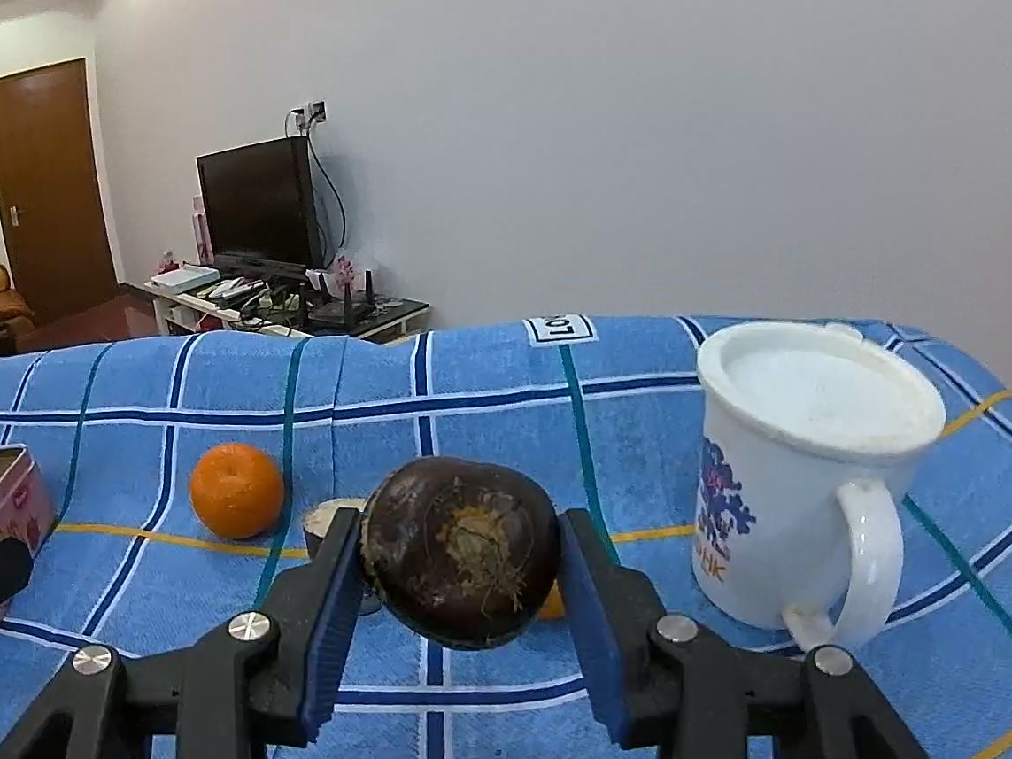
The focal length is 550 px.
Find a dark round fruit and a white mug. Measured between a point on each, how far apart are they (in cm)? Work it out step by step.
Dark round fruit: at (459, 549), depth ≈ 10.4 cm
White mug: at (817, 426), depth ≈ 13.8 cm
Gap across the image ≈ 11.0 cm
Depth gap = 13.8 - 10.4 = 3.4 cm
Total distance = √(gap across the image² + depth gap²) = √(11.0² + 3.4²) = 11.5 cm
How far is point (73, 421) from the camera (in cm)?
29.7
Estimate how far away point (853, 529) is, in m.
0.124
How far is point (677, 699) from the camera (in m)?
0.062
